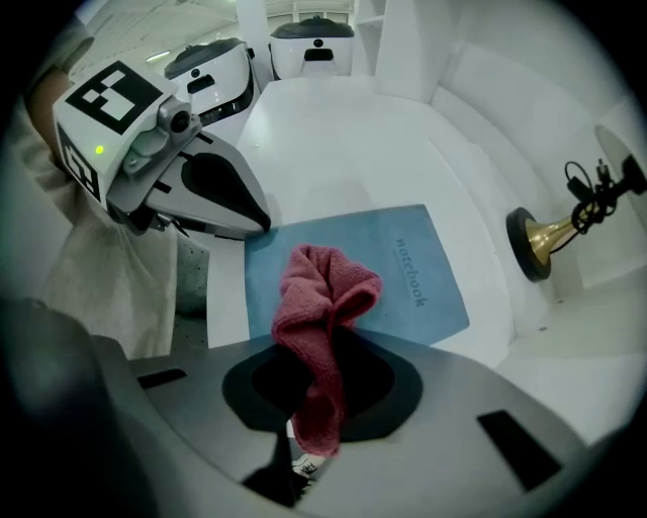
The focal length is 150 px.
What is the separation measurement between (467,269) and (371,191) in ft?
0.526

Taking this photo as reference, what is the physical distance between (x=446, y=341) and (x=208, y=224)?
0.814 ft

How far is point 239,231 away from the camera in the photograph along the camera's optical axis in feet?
0.400

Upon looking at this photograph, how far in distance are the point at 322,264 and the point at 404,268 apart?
86 millimetres

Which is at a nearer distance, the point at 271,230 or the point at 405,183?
the point at 271,230

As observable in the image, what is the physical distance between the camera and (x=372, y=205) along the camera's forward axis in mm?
178

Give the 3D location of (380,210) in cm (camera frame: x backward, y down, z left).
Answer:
(-17.0, -5.3, -6.2)

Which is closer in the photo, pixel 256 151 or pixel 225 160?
pixel 225 160

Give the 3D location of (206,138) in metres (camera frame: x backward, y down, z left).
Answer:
(-0.098, -0.109, 0.112)

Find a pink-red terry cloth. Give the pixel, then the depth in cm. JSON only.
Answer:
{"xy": [320, 293], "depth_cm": 9.8}

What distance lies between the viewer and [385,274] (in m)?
0.143

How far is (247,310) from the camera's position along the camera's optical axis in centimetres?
13.3

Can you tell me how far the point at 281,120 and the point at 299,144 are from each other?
0.114 meters

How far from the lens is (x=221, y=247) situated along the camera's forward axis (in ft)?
0.512

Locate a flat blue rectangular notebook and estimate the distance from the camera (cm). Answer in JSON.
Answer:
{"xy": [404, 273], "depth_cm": 14.4}

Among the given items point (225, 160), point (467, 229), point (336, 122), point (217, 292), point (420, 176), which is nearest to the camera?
point (225, 160)

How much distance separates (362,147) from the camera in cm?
21.9

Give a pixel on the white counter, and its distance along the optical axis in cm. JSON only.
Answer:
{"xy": [334, 132], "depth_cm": 23.4}

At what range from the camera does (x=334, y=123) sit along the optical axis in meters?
0.245

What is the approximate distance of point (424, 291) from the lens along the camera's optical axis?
0.137 metres
